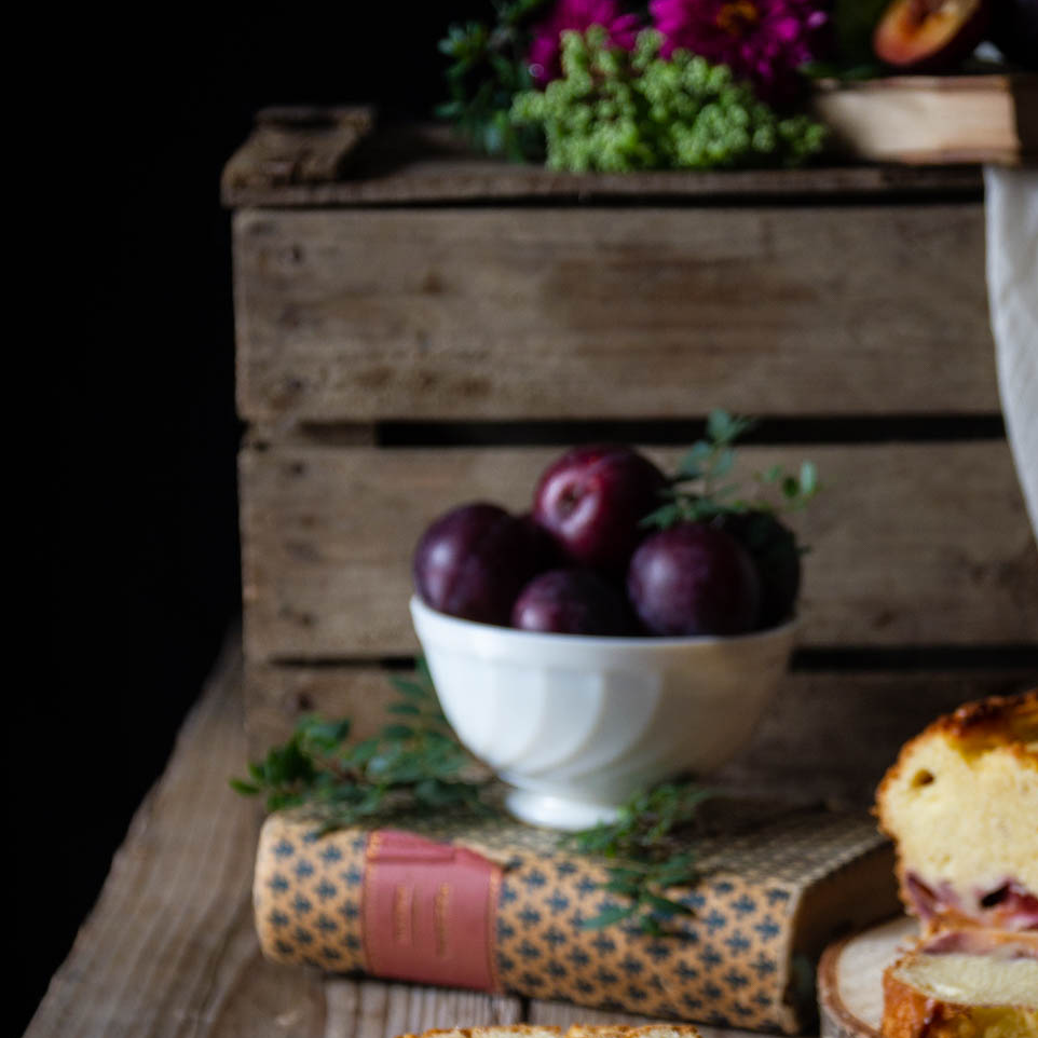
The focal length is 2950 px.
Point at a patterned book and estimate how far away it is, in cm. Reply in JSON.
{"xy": [558, 899], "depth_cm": 113.5}
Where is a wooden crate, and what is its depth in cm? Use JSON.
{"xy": [638, 351], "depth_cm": 128.2}
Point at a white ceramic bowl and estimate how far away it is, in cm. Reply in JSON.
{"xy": [597, 708], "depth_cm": 115.1}
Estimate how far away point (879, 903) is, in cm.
116.9
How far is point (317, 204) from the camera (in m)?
1.270
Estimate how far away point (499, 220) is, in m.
1.266
